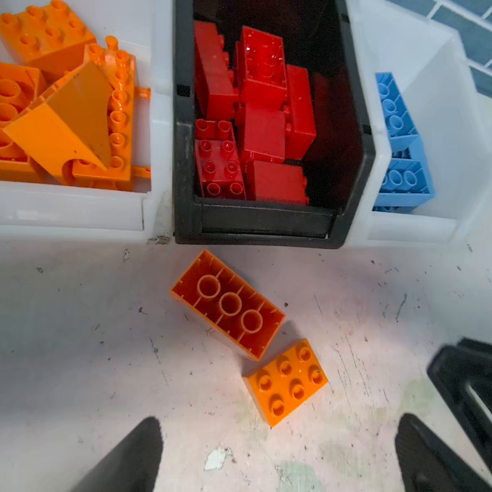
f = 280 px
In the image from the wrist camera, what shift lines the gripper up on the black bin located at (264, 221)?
0.009 metres to the left and 0.028 metres up.
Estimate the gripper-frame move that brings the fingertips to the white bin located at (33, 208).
0.124 metres to the left, 0.048 metres up and 0.075 metres forward.
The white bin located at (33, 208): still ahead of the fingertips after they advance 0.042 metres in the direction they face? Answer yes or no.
Yes.
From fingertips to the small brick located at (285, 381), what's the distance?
Roughly 0.086 metres.
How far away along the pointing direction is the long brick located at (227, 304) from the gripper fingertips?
Roughly 0.078 metres.
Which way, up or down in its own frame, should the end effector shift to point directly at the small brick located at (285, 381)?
Down.
